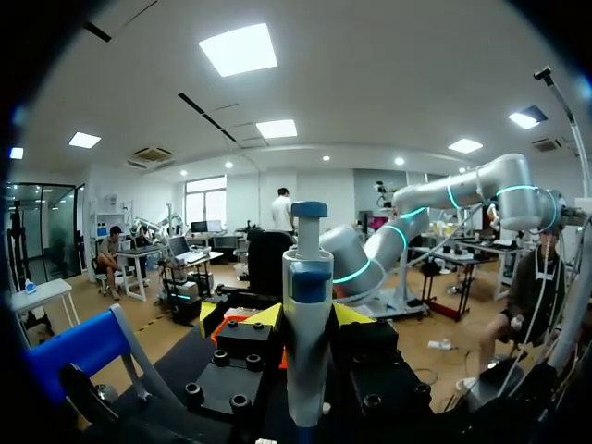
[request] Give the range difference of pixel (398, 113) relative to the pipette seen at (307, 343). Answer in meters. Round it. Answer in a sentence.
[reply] Seen from the camera, pixel (398, 113) lies further off than the pipette seen at (307, 343) by about 2.1 metres.
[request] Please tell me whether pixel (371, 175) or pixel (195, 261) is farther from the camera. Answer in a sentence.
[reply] Of the two, pixel (371, 175) and pixel (195, 261), the farther is pixel (371, 175).
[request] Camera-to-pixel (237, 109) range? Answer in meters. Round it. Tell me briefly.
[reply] Pixel (237, 109) lies at roughly 2.1 metres from the camera.
